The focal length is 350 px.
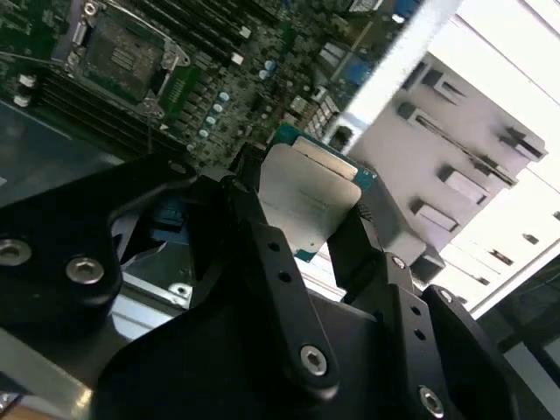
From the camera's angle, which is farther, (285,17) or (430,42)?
(285,17)

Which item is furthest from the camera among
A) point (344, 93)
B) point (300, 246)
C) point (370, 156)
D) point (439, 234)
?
point (439, 234)

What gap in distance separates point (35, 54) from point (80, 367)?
0.347 meters

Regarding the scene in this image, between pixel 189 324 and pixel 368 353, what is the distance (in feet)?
0.140

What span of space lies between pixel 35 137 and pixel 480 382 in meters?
0.362

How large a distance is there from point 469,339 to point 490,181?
1.117ft

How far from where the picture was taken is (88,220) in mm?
74

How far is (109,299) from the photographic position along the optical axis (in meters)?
0.062

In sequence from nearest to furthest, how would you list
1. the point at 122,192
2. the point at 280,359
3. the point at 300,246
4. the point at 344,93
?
the point at 280,359 → the point at 122,192 → the point at 300,246 → the point at 344,93

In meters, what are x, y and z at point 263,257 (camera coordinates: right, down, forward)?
(-0.004, 0.012, 0.082)

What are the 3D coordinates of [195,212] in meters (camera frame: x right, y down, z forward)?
(-0.025, 0.001, 0.106)

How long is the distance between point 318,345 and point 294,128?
89 millimetres

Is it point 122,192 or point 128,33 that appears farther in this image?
point 128,33

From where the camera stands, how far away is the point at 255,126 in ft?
1.109

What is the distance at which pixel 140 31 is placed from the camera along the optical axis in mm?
294

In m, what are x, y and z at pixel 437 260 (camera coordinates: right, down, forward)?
(0.178, 0.059, 0.388)

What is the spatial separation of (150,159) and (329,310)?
6.7 centimetres

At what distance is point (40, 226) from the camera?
67mm

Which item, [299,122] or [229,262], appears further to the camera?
[299,122]

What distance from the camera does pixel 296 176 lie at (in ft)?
0.462

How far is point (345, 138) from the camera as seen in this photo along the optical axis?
0.189 metres

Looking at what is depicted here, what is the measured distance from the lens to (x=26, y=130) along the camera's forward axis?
0.306 metres

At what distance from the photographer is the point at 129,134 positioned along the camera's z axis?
13.30 inches
